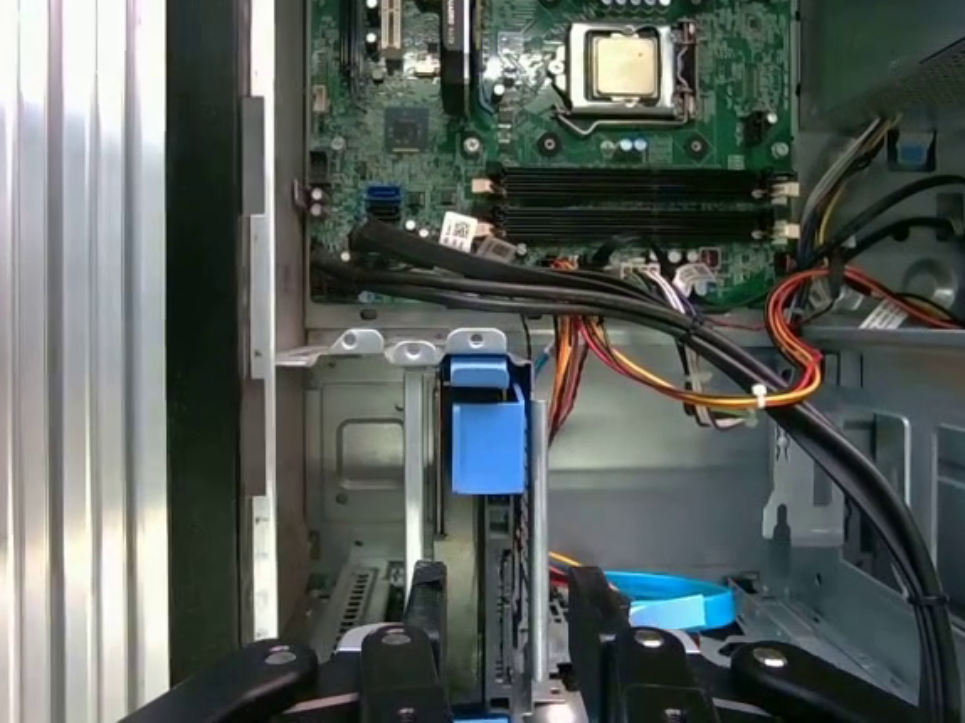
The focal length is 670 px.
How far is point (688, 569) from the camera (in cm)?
35.5
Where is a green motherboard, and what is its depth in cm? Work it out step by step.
Pixel: (400, 160)
Opposite edges: (311, 84), (792, 84)
Size in the image = 792 − 311 = 481 px
True size ≈ 24.6 cm
Depth = focal length × true size / size in the image = 670 × 24.6 / 481 = 34.3 cm
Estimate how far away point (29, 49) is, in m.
0.340
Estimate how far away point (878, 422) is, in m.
0.341
